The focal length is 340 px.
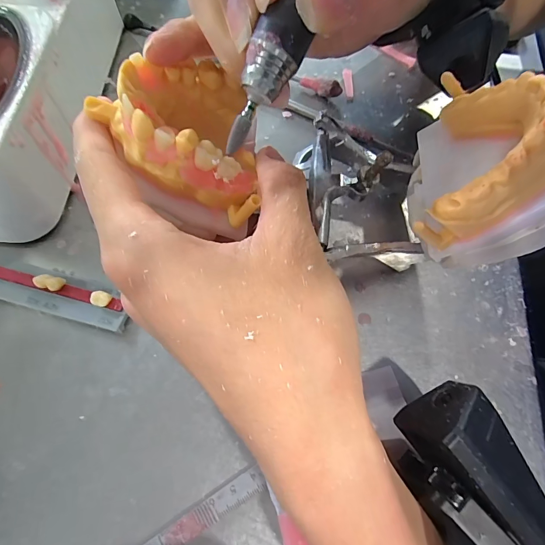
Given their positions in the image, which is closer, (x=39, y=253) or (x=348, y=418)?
(x=348, y=418)

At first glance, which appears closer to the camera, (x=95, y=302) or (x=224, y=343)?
(x=224, y=343)

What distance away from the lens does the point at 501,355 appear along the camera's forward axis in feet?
0.59

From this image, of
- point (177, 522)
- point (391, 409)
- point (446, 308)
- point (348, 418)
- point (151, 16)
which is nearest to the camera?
point (348, 418)

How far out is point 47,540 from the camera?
0.14 meters

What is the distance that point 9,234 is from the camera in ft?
0.60

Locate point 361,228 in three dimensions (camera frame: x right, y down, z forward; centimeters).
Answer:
(5.2, -2.5, 20.3)

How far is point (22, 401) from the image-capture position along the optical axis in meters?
0.16

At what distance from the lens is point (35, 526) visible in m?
0.14

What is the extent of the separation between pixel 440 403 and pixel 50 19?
10.56 inches

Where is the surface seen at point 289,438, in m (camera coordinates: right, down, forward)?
(0.005, 0.046, 0.092)

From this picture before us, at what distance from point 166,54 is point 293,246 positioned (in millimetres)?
83

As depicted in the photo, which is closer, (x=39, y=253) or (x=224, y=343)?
(x=224, y=343)

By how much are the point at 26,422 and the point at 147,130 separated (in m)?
0.14

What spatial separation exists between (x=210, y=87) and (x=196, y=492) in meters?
0.17

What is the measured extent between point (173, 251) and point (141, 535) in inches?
4.82

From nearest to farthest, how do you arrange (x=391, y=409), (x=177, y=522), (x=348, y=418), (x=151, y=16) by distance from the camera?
(x=348, y=418)
(x=177, y=522)
(x=391, y=409)
(x=151, y=16)

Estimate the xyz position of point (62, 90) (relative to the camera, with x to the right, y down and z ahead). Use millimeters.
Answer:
(-118, -101, 198)

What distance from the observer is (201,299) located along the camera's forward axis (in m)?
0.10

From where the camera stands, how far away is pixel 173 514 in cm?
14.0

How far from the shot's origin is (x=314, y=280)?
0.11 metres

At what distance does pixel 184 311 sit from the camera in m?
0.10

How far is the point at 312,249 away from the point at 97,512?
0.473ft
